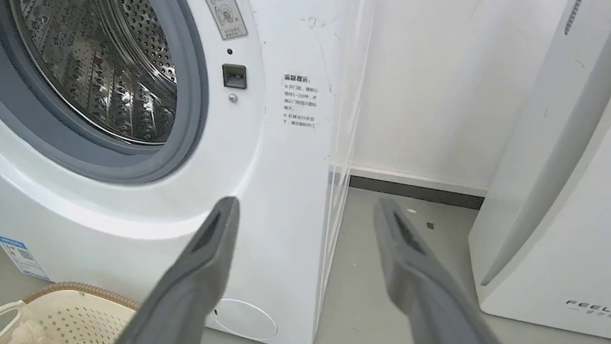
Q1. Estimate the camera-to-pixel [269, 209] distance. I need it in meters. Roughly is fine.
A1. 0.38 m

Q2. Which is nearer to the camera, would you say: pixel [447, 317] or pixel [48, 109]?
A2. pixel [447, 317]

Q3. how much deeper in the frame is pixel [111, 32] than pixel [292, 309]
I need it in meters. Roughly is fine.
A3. 0.12 m

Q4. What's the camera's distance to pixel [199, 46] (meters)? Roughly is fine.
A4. 0.32 m

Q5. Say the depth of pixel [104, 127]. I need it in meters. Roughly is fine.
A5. 0.53 m

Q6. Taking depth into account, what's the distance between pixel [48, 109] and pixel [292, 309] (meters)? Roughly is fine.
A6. 0.46 m

